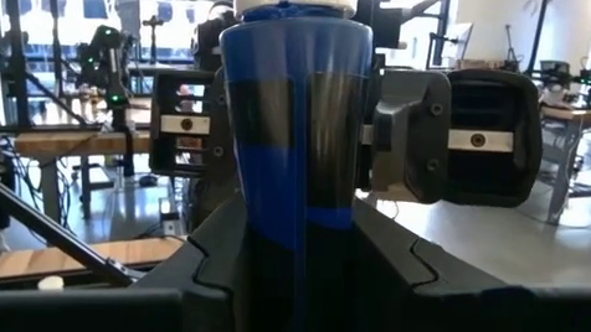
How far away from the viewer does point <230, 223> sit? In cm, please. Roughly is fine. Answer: approx. 8 cm
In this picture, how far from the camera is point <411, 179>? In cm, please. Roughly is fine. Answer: approx. 18 cm
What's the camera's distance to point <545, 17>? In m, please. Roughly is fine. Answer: approx. 4.29 m
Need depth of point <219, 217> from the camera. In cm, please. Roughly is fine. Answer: approx. 9 cm
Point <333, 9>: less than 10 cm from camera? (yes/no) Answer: yes
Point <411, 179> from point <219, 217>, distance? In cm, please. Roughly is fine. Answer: approx. 12 cm
